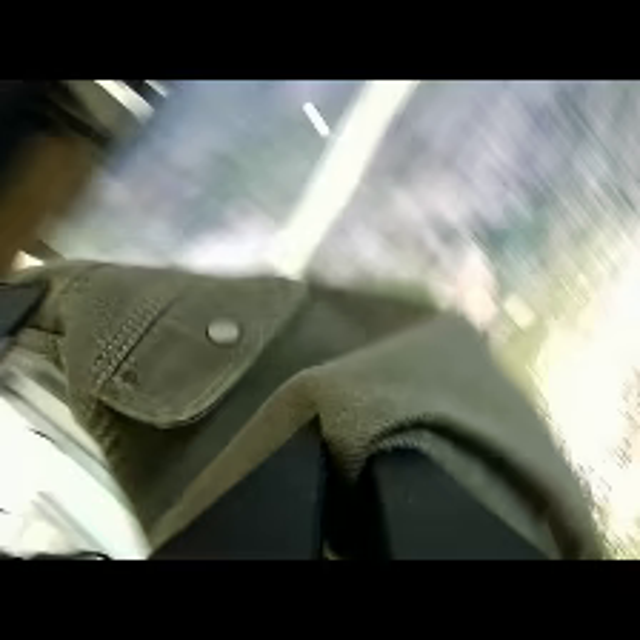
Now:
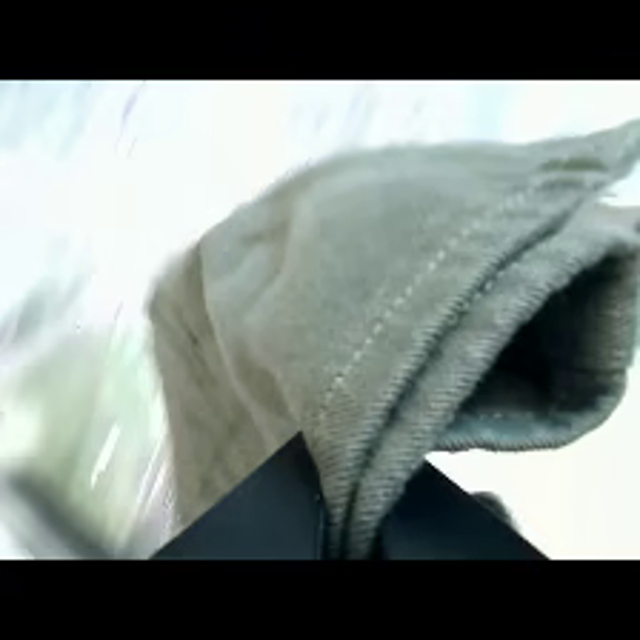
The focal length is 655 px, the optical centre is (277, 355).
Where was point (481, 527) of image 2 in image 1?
on the gripper
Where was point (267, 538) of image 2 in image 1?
on the gripper
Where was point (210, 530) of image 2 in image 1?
on the gripper
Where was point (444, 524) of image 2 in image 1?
on the gripper
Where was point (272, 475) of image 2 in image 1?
on the gripper
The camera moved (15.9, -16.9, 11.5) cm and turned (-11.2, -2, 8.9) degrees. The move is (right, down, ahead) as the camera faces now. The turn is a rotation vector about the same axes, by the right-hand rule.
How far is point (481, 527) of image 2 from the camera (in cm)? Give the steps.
In image 1: it moves with the camera, so can't triangulate
Depth ≈ 10.8 cm
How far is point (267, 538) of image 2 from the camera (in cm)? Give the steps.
In image 1: it moves with the camera, so can't triangulate
Depth ≈ 10.4 cm
